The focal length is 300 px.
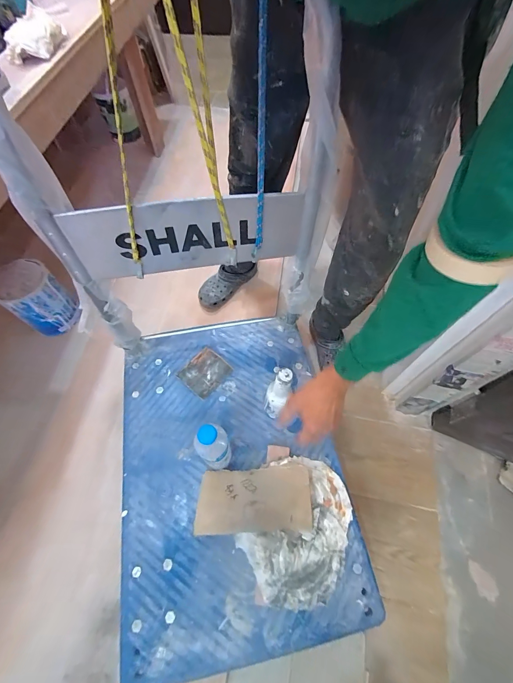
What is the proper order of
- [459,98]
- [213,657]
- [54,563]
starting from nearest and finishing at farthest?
[459,98]
[213,657]
[54,563]

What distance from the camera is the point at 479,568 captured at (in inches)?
29.80

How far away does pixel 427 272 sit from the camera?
0.36m

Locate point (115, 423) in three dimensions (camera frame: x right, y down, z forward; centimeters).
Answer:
(-41.3, 24.1, 87.9)

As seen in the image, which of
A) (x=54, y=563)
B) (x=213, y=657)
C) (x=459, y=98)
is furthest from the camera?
(x=54, y=563)

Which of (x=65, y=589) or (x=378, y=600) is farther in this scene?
(x=65, y=589)

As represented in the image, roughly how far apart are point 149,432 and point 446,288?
65.6 cm

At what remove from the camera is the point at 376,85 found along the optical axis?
15.14 inches

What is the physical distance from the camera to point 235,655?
0.53 meters

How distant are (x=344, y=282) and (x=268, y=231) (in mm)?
244

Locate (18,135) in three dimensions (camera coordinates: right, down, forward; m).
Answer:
(-0.296, -0.258, 0.373)

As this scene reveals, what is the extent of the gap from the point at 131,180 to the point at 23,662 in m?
1.77

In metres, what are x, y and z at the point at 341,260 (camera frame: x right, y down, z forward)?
(0.192, -0.183, 0.673)

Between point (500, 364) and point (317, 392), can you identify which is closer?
point (317, 392)

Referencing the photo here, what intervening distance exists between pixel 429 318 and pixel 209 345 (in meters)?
0.58

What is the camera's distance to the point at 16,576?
28.00 inches

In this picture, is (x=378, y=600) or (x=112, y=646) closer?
(x=378, y=600)

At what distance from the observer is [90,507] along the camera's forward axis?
787 mm

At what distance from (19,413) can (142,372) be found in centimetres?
76.1

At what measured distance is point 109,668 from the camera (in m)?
0.64

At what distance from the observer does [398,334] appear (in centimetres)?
39.1

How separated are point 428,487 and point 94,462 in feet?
2.96

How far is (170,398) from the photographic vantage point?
2.460ft
